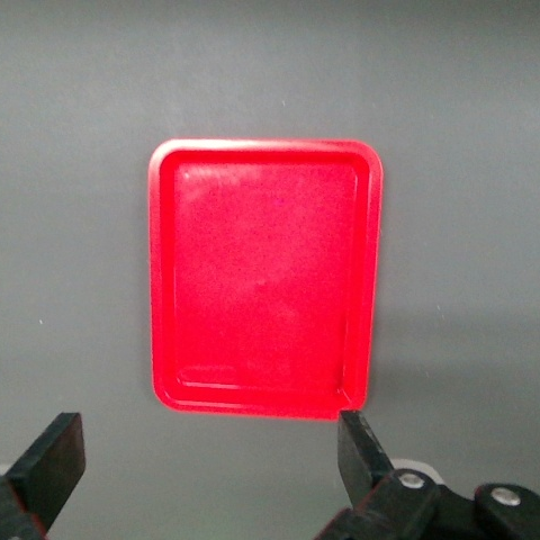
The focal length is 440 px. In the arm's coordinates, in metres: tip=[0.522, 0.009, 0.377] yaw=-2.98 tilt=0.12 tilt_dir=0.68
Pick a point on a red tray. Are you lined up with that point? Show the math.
Red tray: at (264, 225)
Going straight down, the gripper lands at: (263, 279)
Gap right in the picture ≈ 0.004 m
Gap up in the picture ≈ 0.066 m
Picture right, in the arm's axes = (cos(yaw), sin(yaw)) = (cos(-2.98), sin(-2.98)) = (-0.987, -0.161)
Picture up, in the arm's axes = (-sin(yaw), cos(yaw)) = (0.161, -0.987)
Move = gap right * picture right + gap up * picture up = 0.004 * (-0.987, -0.161) + 0.066 * (0.161, -0.987) = (0.007, -0.066) m
Goal = tip + move = (0.522, 0.009) + (0.007, -0.066) = (0.529, -0.057) m
Length of the move = sqrt(0.007^2 + (-0.066)^2) = 0.066 m
Lined up (within 0.02 m)? 0.066 >= 0.02, so no
